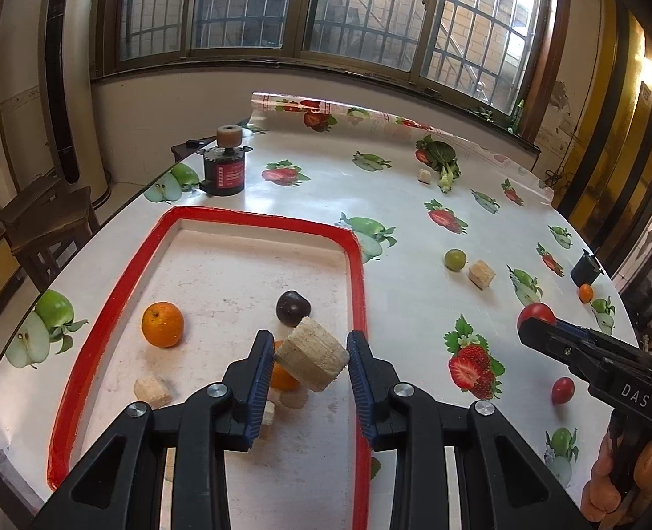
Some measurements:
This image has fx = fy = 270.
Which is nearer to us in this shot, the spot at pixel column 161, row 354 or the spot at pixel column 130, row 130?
the spot at pixel column 161, row 354
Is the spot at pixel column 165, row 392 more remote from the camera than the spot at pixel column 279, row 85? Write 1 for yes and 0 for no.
0
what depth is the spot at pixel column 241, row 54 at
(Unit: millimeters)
roughly 1102mm
